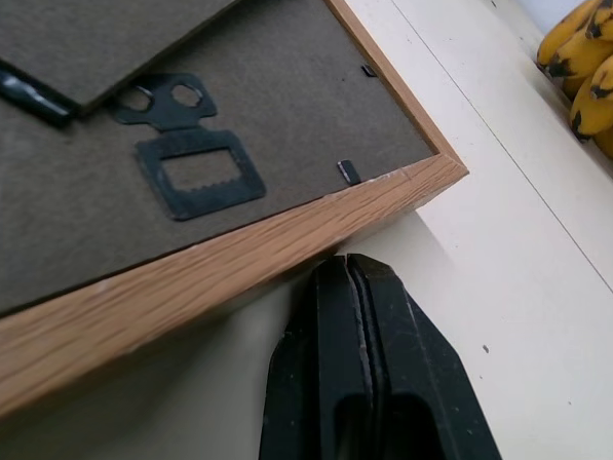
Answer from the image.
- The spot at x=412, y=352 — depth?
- About 62 millimetres.
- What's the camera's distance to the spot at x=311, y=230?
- About 82 millimetres.
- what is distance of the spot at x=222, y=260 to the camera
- About 65 millimetres.
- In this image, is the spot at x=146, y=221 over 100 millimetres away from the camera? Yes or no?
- No.
